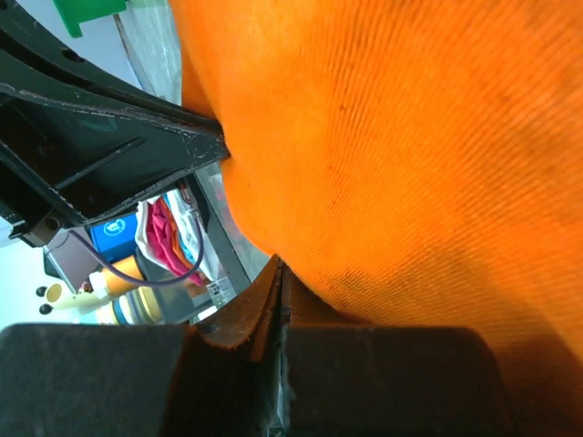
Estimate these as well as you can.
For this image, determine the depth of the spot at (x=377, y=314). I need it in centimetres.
Roughly 9.1cm

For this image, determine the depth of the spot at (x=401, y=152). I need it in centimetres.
Roughly 6.8cm

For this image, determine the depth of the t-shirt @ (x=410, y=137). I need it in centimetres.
Roughly 6.5cm

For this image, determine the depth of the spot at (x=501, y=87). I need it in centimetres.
Roughly 4.7cm

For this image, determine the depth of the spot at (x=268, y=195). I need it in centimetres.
Roughly 12.9cm

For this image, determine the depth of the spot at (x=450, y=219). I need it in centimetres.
Roughly 6.4cm

